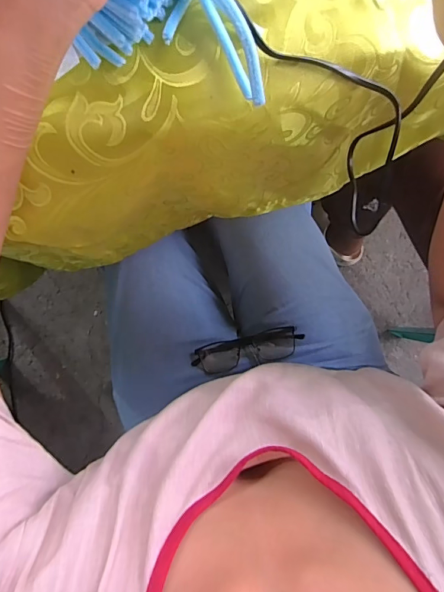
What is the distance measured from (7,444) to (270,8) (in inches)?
13.07

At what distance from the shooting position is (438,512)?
0.206 meters

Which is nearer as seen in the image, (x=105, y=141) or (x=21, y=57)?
(x=21, y=57)

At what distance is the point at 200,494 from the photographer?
0.261m

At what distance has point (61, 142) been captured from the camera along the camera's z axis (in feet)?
0.847

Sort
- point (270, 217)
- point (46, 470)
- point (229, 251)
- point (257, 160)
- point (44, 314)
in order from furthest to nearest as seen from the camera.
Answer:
point (44, 314), point (229, 251), point (270, 217), point (257, 160), point (46, 470)

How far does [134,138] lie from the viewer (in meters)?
0.257

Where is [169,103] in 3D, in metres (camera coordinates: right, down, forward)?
(-0.034, -0.126, 0.253)

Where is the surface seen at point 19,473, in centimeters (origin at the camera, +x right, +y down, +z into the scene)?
(-13.1, 11.5, 25.0)

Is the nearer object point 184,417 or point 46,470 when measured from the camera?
point 46,470

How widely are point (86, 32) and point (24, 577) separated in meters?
0.314

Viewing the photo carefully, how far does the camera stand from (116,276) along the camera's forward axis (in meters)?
0.519

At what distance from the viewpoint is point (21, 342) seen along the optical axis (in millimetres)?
1007

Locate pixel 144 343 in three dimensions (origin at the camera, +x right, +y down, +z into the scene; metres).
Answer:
(-0.102, 0.062, 0.506)

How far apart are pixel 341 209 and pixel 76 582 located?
2.741 feet

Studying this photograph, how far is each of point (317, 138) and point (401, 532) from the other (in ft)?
0.932

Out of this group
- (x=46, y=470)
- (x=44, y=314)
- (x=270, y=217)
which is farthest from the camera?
(x=44, y=314)

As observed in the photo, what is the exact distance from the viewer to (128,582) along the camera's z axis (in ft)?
0.690

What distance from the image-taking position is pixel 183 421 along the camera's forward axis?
0.335 m

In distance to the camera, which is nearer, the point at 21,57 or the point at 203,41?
the point at 21,57

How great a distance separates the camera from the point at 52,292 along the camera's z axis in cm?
100.6

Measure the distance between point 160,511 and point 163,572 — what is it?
0.112 ft

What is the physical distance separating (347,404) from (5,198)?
0.940 ft
